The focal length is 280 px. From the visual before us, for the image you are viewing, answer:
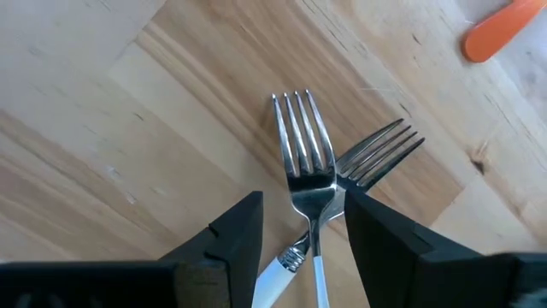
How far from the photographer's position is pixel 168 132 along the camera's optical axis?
0.120 meters

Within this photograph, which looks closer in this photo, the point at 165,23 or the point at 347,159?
the point at 165,23

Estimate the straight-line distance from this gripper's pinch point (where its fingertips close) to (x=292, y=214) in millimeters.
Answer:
29

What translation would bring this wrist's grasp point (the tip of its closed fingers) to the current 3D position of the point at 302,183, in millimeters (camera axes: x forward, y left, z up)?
(16, 0, 5)

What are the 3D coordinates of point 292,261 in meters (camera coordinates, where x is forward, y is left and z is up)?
(0.137, -0.007, -0.053)

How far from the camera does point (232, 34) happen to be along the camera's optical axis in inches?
4.64

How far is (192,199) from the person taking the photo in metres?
0.126

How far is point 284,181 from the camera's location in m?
0.132

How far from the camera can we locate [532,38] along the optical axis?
0.472 ft

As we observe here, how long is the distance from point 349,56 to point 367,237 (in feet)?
0.276

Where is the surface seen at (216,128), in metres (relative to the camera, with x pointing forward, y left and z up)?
(0.123, 0.028, 0.011)

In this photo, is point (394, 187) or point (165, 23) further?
point (394, 187)

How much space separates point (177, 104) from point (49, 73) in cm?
4.9

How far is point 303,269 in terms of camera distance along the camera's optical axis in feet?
0.464

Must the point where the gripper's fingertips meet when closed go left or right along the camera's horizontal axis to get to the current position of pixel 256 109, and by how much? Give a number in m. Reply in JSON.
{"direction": "left", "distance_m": 0.020}

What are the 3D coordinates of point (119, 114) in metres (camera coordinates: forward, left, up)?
(0.115, 0.067, 0.017)

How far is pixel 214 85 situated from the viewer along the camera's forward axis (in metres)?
0.120

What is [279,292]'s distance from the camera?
0.139 m

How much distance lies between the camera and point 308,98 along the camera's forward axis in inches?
5.04

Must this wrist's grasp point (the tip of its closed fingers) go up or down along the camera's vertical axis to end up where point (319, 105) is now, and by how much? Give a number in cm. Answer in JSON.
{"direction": "up", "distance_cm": 4.1}

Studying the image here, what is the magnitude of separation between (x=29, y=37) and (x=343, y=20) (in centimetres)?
12.7

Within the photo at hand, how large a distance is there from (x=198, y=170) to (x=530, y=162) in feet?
0.598

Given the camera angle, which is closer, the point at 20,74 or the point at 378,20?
the point at 20,74

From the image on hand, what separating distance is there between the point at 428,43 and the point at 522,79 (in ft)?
0.198

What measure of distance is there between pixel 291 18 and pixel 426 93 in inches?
3.01
